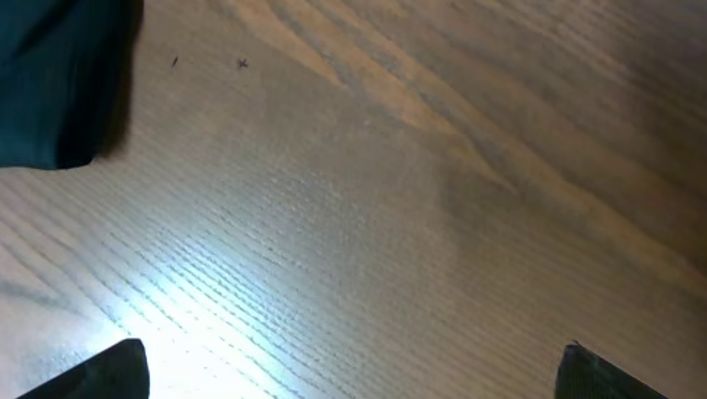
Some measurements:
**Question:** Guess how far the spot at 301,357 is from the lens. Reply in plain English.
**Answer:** The camera is separated from the spot at 301,357 by 9.7 in.

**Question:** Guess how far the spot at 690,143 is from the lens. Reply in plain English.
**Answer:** The camera is separated from the spot at 690,143 by 9.5 in.

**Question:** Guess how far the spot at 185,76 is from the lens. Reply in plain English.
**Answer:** The camera is separated from the spot at 185,76 by 10.2 in.

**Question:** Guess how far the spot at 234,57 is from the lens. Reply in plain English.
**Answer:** The camera is separated from the spot at 234,57 by 10.2 in.

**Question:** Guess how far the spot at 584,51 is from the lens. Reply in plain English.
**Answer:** The camera is separated from the spot at 584,51 by 9.7 in.

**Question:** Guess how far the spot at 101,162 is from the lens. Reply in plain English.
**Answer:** The camera is separated from the spot at 101,162 by 10.2 in.

